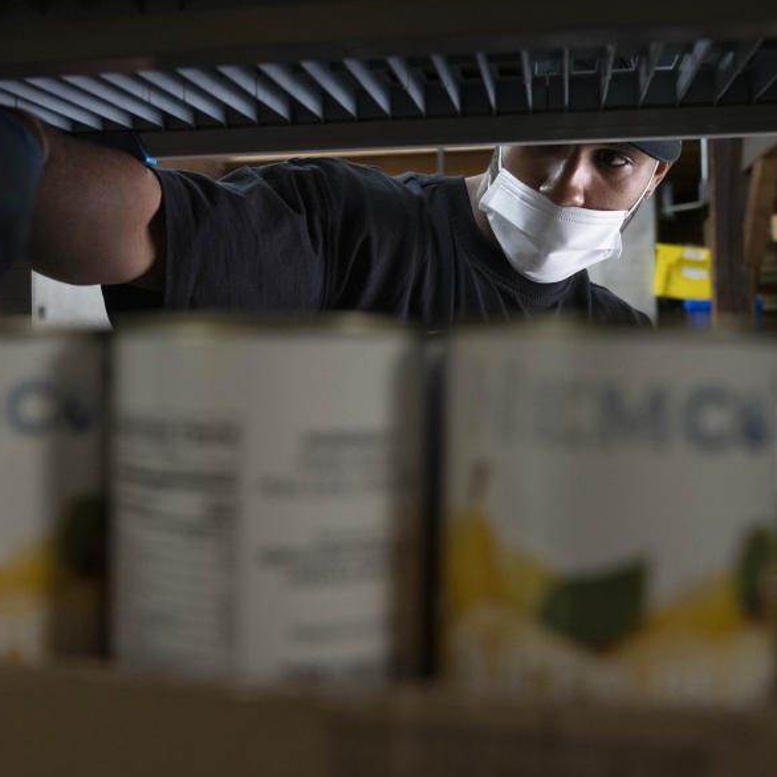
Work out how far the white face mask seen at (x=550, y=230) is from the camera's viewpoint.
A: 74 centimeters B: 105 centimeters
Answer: B: 105 centimeters
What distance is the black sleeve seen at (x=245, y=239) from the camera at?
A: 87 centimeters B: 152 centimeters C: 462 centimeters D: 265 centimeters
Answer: A: 87 centimeters
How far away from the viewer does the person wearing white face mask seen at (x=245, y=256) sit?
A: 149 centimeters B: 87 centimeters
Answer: B: 87 centimeters
